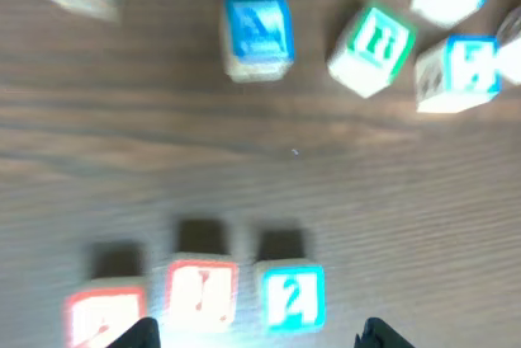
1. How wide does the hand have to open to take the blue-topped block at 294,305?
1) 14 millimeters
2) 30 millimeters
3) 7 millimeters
2
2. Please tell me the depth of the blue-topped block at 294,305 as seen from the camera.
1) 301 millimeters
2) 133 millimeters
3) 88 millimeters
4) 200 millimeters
4
